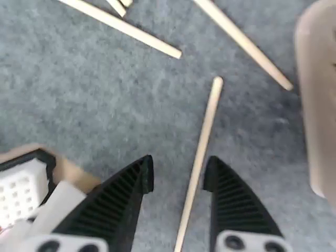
How much distance separates the camera from the spot at pixel column 79, row 41? Say it as you would aloud. Fifteen centimetres
please estimate depth for the basket wall at column 317, row 105
Say it as you would aloud. Sixteen centimetres
What depth would a depth sensor at the camera report for the spot at pixel column 163, row 24? Say it as you would aloud. Fourteen centimetres
Along the viewing direction, how far away is the spot at pixel column 179, row 38? Say it as you would aloud. Fifteen centimetres
Tell me the distance from the camera to the spot at pixel column 172, row 24. Say it as you would aloud. Fourteen centimetres
Could you estimate how far the spot at pixel column 173, row 92 is from the camera? Say it as you would aloud. Sixteen centimetres
Depth check: is the spot at pixel column 315, row 53 in front of the spot at pixel column 246, row 115 from the camera's point of view? Yes
